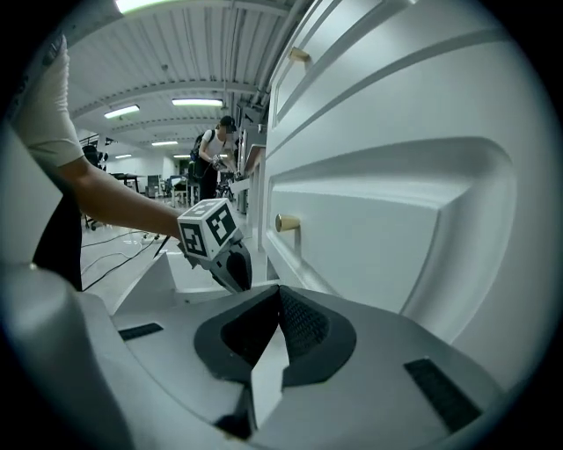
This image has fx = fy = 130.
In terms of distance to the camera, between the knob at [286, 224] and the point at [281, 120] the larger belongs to the point at [281, 120].
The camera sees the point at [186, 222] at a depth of 187 millimetres.
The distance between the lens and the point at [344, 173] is 89 millimetres.
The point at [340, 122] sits 83 millimetres from the camera.
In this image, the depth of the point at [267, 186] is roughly 281 millimetres.
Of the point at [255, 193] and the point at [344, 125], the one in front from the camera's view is the point at [344, 125].
